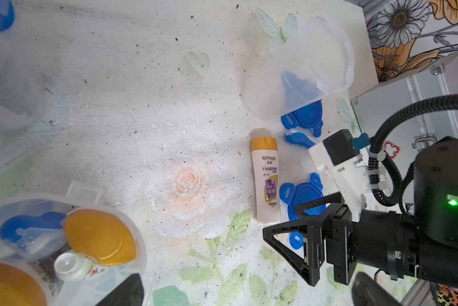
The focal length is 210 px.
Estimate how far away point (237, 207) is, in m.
0.30
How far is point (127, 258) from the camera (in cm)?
12.2
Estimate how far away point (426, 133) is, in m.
0.41
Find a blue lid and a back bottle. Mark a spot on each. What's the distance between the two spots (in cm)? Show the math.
Blue lid: at (303, 195), depth ~ 36.0 cm
Back bottle: at (265, 180), depth ~ 30.4 cm
Difference across the image ~ 7.4 cm
Depth difference = 36.0 - 30.4 = 5.6 cm
Distance = sqrt(difference across the image**2 + depth difference**2) = sqrt(7.4**2 + 5.6**2) = 9.3 cm
